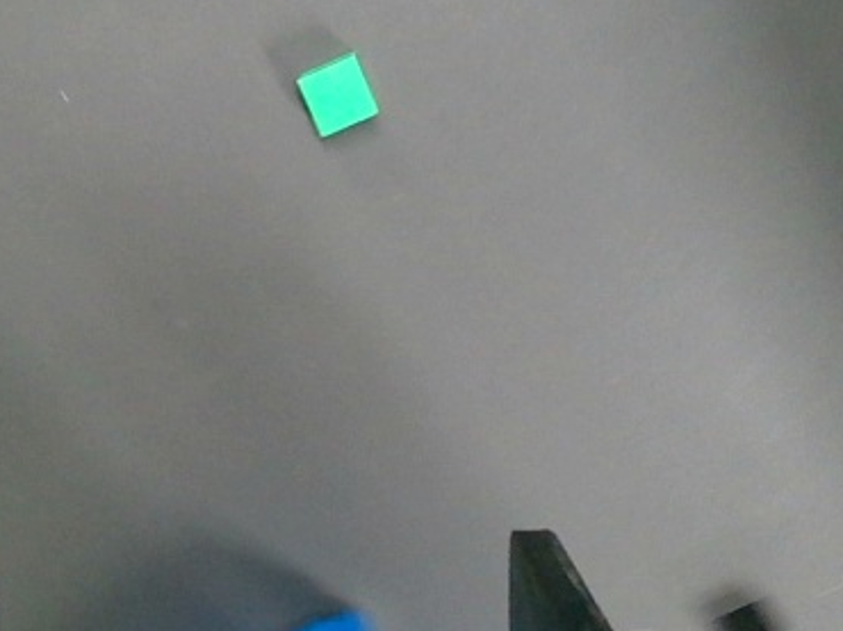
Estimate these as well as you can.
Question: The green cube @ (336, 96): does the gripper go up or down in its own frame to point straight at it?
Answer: It's up in the gripper's frame.

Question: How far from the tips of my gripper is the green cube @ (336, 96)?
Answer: Close to 38.1 cm.

